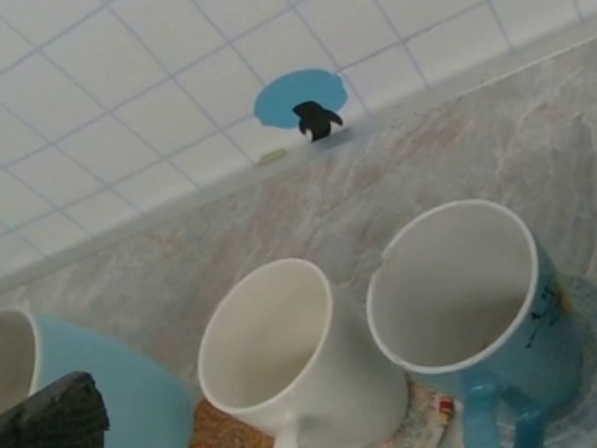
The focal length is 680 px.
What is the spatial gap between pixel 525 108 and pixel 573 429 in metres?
0.24

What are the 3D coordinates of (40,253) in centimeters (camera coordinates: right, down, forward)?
(-29.1, 3.1, 81.8)

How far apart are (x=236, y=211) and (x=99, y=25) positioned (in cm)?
19.3

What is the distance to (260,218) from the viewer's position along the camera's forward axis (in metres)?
0.59

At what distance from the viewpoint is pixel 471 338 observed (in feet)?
1.19

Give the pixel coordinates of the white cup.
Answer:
(300, 350)

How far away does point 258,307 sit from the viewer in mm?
378

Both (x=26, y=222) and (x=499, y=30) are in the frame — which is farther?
(x=26, y=222)

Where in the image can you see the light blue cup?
(127, 393)

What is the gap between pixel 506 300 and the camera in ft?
1.15

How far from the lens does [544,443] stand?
0.30m

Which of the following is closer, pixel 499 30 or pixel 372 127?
pixel 499 30

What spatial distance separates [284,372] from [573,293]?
167mm

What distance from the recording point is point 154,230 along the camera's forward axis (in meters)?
0.68

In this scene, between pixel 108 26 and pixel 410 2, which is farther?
pixel 108 26

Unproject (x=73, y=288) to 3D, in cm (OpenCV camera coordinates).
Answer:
(-22.0, 6.2, 71.1)

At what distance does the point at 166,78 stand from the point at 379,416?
0.36 meters

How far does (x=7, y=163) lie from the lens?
27.58 inches

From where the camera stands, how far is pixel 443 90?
1.845ft
